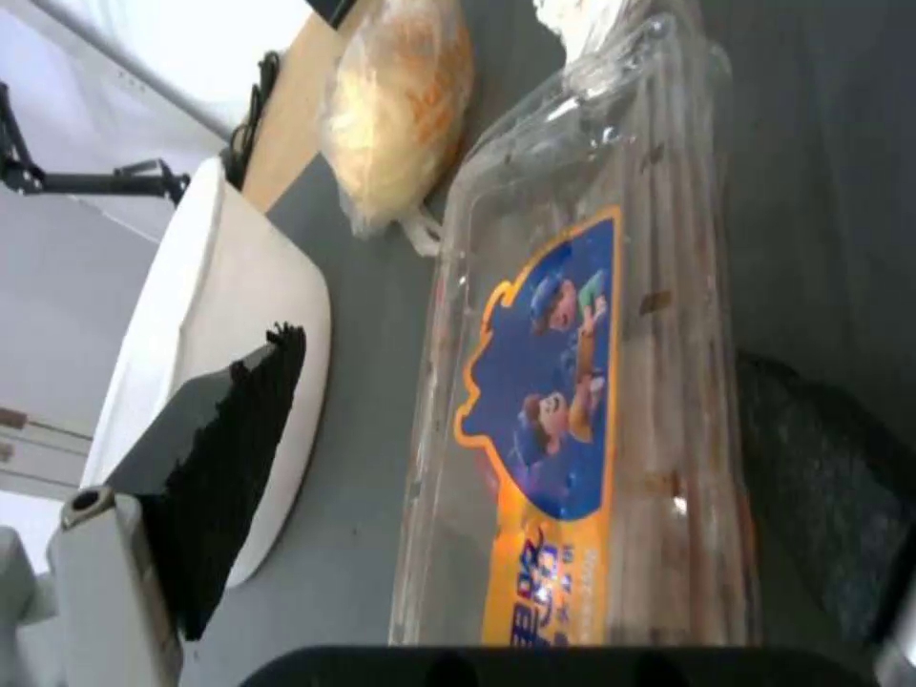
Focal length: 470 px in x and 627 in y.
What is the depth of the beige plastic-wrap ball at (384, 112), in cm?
24.3
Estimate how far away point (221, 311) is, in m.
0.251
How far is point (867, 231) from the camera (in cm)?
11.2
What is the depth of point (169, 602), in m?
0.076
